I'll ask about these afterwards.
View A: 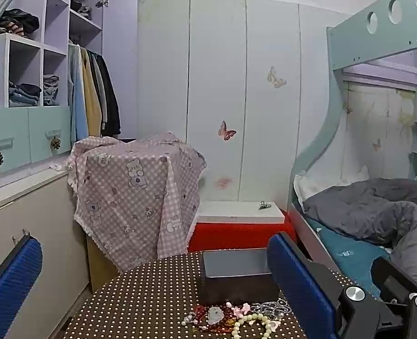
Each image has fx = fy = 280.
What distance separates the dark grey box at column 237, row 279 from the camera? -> That's 1.5 feet.
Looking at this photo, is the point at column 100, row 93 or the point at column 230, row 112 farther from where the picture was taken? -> I'd go with the point at column 230, row 112.
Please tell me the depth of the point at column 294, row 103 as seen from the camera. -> Looks like 6.1 feet.
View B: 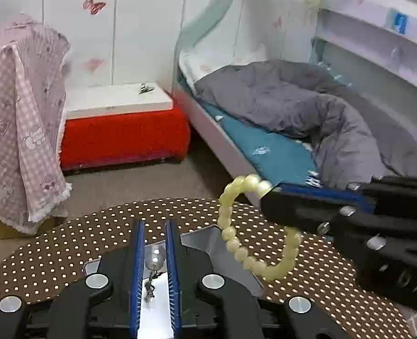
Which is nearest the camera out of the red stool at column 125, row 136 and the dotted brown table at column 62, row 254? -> The dotted brown table is nearer.
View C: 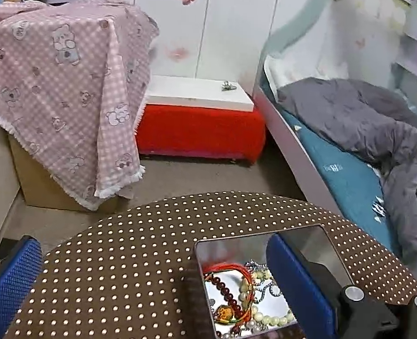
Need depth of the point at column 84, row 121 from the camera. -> 2.7 feet.
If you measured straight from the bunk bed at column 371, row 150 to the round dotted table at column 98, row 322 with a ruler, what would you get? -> They're about 3.9 feet apart.
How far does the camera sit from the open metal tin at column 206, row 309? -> About 0.6 feet.
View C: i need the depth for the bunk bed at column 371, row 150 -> It's about 3.5 feet away.
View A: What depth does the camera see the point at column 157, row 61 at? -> It's roughly 5.8 feet from the lens.
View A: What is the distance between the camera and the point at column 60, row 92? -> Maybe 4.1 feet.
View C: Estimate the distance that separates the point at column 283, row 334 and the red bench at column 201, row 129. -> Somewhere around 4.1 feet.
